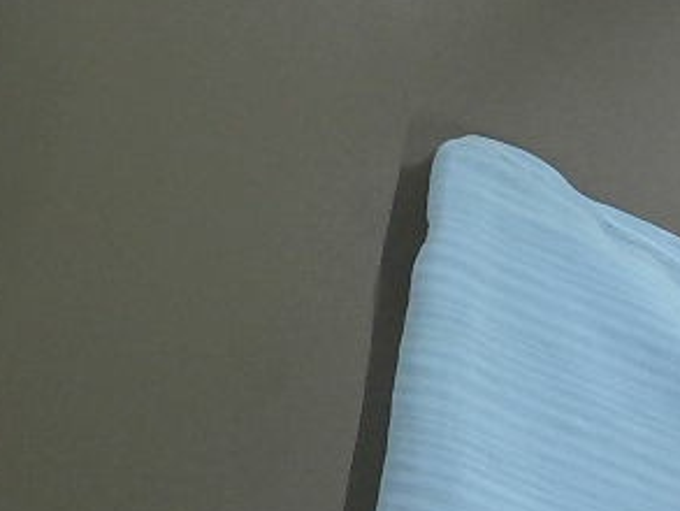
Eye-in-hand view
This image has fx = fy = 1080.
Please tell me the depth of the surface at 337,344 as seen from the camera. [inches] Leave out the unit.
13.0

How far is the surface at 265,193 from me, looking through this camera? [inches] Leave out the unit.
13.0

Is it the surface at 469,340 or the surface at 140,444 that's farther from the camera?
surface at 469,340

